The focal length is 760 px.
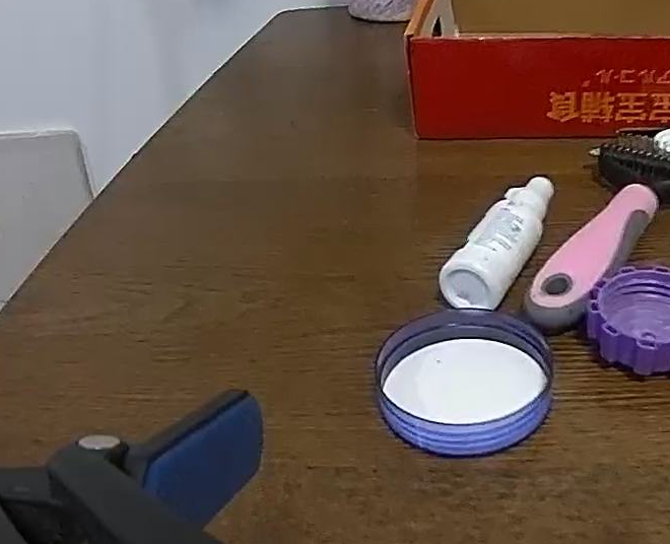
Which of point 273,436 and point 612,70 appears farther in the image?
point 612,70

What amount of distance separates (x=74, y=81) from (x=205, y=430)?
986 mm

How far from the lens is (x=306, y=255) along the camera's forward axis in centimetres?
38.7

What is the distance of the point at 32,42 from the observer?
3.225ft

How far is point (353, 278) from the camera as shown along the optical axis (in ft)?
1.195

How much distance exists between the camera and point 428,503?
24.5 cm

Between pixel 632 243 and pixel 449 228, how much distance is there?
0.321 feet

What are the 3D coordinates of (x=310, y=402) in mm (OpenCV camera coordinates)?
(-11, 51, 296)

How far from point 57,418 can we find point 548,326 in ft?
0.692

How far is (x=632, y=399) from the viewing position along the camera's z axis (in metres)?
0.267

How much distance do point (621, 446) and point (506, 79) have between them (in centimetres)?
26.9

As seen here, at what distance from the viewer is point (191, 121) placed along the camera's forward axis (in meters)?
0.572

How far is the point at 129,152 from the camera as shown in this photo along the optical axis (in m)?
1.046

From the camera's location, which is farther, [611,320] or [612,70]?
[612,70]

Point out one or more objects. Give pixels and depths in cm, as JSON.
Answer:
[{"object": "purple cap", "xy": [653, 320], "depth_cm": 28.3}, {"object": "open red cardboard box", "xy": [653, 96], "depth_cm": 43.1}, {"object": "pink-handled brush", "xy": [592, 254], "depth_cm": 31.6}, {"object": "light-blue lid", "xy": [465, 381], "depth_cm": 28.3}, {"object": "small white bottle", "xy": [495, 244], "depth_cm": 32.1}]

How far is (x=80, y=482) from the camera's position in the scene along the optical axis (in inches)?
3.59

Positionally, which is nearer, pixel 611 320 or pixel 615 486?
pixel 615 486

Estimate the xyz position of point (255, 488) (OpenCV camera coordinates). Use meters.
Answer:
(-0.030, 0.077, 0.262)
